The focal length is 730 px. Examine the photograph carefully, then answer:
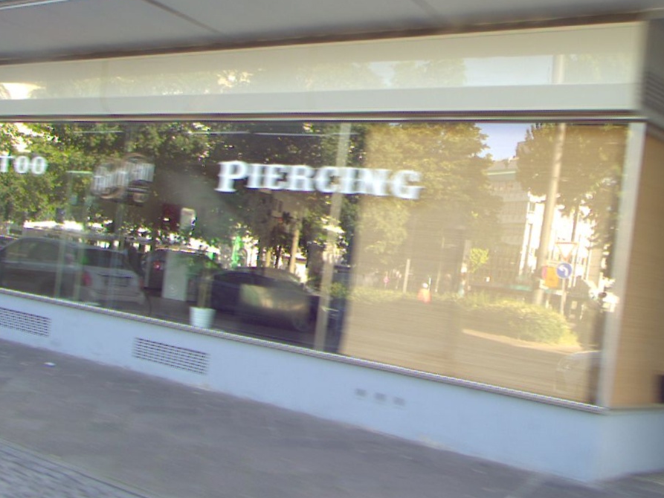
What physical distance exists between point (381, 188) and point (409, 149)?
0.44 meters

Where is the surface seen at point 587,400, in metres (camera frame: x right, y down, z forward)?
(2.03, 1.15, 5.64)

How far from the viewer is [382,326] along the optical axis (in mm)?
6798

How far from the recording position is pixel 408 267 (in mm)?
6686

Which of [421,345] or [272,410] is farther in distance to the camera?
[272,410]

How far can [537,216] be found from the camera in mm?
5986

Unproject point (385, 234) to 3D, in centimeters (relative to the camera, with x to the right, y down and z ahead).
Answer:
(51, -13, 689)

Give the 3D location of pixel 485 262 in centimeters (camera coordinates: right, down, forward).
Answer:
(132, 11, 618)

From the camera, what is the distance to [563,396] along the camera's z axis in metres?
5.74

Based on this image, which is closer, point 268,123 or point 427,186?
point 427,186

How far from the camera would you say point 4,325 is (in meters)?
9.89

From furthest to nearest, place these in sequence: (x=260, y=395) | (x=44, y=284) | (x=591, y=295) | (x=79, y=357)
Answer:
(x=44, y=284)
(x=79, y=357)
(x=260, y=395)
(x=591, y=295)

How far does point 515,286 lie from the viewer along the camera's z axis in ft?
19.6

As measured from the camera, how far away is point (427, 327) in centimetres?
647

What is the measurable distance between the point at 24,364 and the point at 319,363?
3.51 m

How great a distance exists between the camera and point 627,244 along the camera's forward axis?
5539mm

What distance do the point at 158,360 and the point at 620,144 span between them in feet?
17.3

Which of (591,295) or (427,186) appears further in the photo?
(427,186)

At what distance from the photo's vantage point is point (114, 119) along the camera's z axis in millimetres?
8916

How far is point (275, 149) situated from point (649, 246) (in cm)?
948

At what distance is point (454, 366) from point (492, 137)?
1.94 m

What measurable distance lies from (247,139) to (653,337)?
9.11 meters

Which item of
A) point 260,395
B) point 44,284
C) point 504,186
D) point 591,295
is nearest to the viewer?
point 591,295
